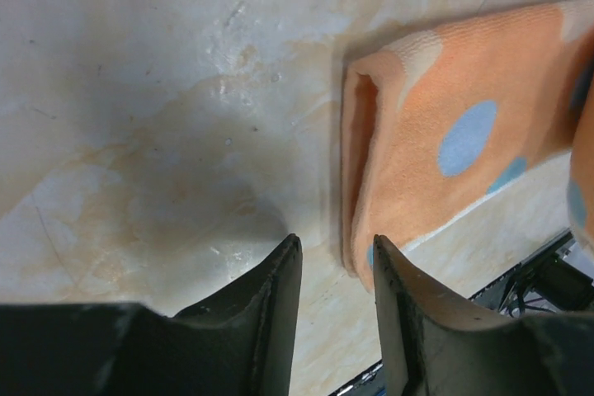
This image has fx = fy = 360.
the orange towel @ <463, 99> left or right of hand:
right
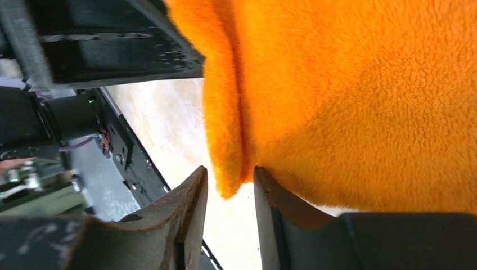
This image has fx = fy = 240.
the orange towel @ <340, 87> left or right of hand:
right
